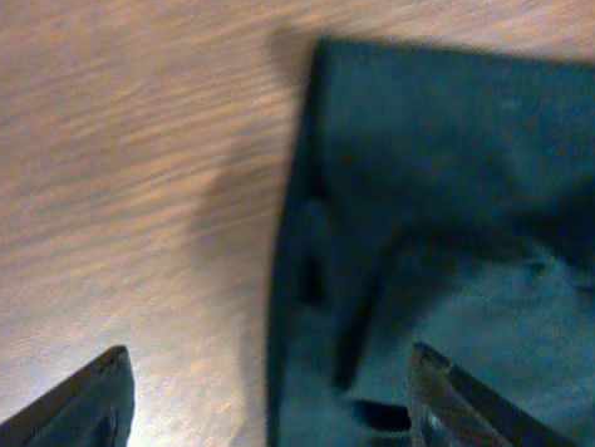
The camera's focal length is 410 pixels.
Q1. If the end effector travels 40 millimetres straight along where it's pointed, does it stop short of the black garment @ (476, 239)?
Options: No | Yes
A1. Yes

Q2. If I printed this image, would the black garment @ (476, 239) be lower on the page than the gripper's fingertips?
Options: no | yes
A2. no

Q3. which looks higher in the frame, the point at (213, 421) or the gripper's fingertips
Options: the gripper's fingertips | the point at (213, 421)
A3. the gripper's fingertips

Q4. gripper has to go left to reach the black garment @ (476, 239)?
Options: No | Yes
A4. No

